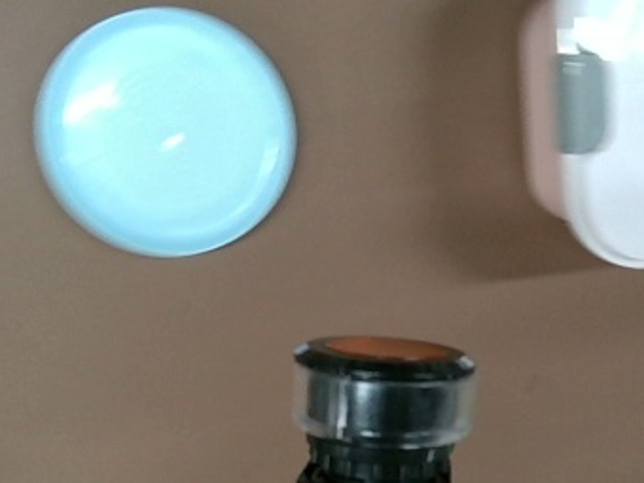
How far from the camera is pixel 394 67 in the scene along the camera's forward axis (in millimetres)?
624

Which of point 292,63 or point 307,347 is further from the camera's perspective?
point 292,63

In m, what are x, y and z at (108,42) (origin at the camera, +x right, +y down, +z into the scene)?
(-0.157, -0.148, 0.591)

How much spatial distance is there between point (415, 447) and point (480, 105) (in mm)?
542

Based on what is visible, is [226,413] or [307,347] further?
[226,413]

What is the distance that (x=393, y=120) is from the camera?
0.63 meters

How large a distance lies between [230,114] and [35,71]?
0.15 metres

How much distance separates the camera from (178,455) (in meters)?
0.65

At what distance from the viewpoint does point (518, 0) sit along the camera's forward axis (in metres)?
0.63

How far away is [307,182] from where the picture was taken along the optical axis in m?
0.63

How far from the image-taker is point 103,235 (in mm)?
601

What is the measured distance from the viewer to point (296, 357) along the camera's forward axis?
14.3cm

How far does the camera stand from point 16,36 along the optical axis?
0.59m

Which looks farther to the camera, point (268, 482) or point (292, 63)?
point (268, 482)

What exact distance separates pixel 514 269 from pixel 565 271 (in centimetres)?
5.1

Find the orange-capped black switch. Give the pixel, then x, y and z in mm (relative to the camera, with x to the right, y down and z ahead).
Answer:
(381, 415), at (11, 31, 128)

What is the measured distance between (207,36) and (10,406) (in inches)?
13.34

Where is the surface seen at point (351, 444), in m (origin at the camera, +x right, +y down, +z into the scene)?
(0.005, 0.037, 0.130)
